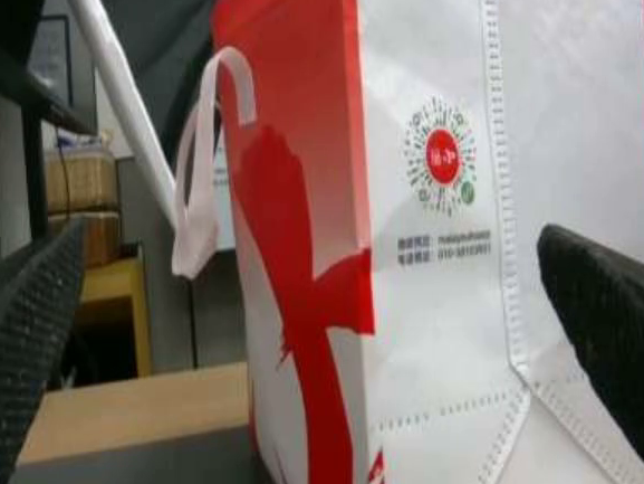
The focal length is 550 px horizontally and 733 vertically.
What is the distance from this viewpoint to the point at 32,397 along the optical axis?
88 millimetres

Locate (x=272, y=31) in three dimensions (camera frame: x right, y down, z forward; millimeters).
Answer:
(-29, -93, 317)

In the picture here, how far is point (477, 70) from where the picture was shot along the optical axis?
307 mm

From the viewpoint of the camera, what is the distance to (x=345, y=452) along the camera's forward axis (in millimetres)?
305

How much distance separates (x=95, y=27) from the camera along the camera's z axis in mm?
915

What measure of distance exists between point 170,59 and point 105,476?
711 mm

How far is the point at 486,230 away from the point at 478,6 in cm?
9.3

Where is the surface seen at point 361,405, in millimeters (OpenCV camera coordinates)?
(19, 63, 285)

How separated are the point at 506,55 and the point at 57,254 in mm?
275

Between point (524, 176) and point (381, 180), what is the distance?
0.303 feet

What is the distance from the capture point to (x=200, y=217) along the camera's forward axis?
1.105ft

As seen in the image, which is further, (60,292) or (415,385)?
(415,385)

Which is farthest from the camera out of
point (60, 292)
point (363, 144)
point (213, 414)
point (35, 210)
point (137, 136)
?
point (35, 210)

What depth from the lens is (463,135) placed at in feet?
0.995

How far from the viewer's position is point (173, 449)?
0.596 metres

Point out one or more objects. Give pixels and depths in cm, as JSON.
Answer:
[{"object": "nearby takeout bag", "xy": [441, 254], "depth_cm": 29.9}]

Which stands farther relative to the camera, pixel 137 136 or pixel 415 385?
pixel 137 136

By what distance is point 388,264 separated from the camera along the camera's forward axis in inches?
11.18
